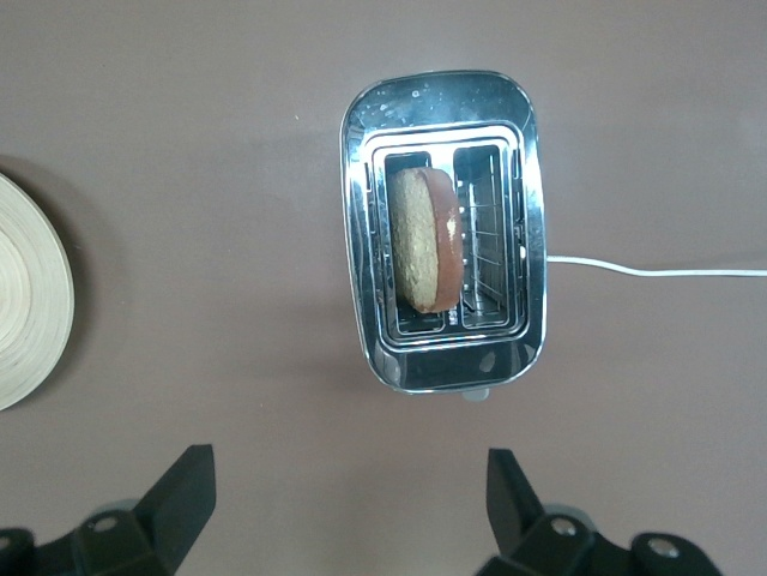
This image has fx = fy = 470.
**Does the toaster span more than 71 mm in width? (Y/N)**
Y

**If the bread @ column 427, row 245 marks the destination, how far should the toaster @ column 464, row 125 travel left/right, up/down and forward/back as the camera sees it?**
30 mm to the left / 92 mm down / 21 mm back

